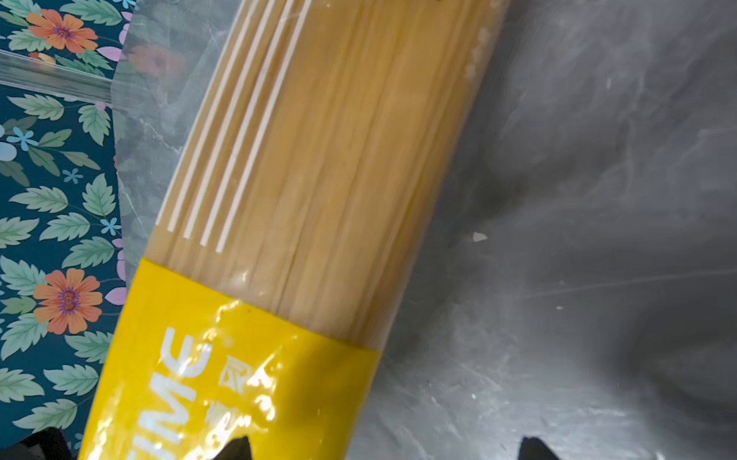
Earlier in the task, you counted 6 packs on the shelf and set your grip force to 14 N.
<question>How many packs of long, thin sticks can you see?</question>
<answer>One</answer>
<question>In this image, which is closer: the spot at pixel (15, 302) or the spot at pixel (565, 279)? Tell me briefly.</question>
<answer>The nearer one is the spot at pixel (565, 279).</answer>
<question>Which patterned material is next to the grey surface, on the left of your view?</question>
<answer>Dark teal floral material</answer>
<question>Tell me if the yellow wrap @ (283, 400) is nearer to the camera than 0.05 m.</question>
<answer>No</answer>
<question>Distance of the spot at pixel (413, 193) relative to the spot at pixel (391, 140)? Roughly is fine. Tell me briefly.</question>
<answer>I get 0.02 m.</answer>
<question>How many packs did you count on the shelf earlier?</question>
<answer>You counted 6 packs on the shelf.</answer>
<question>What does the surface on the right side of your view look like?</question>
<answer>Grey and smooth, with faint marks</answer>
